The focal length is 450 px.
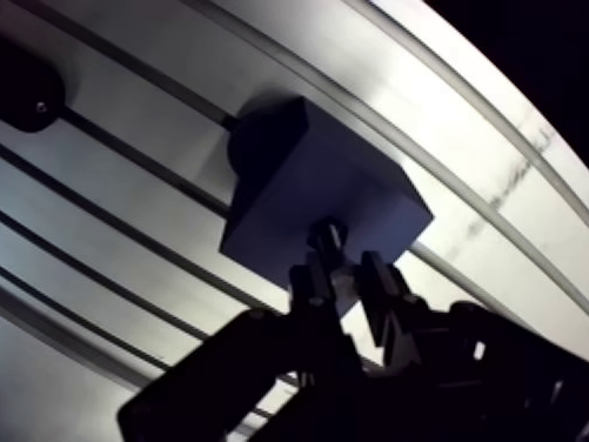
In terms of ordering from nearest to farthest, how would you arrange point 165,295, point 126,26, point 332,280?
point 332,280
point 126,26
point 165,295

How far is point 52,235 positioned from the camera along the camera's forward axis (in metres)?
0.29

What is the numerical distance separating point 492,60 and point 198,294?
249 millimetres

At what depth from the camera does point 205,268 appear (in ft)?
0.99

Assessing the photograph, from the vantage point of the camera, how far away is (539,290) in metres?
0.32

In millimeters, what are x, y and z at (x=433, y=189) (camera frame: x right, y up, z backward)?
(88, 20, -277)

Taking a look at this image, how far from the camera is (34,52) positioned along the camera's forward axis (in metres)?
0.23

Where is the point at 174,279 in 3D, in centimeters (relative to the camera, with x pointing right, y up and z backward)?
(-8.3, -4.1, -30.5)

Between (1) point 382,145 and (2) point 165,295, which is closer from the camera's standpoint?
(1) point 382,145

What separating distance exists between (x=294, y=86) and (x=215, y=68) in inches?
1.79

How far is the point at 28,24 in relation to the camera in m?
0.22

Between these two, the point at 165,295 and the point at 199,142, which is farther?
the point at 165,295

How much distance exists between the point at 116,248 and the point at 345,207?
172 millimetres

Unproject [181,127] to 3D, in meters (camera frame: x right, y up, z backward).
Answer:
(-0.066, 0.055, -0.257)

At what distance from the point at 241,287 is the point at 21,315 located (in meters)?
0.19

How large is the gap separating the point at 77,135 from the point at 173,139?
0.06m

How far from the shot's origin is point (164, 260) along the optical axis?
0.30 metres

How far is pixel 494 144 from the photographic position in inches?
10.37

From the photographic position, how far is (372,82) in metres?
0.25

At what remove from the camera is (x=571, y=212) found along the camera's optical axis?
0.938 feet

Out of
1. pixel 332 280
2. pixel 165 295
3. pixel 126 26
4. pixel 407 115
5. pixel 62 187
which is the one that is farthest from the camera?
pixel 165 295

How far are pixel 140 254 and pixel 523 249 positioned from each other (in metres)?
0.28
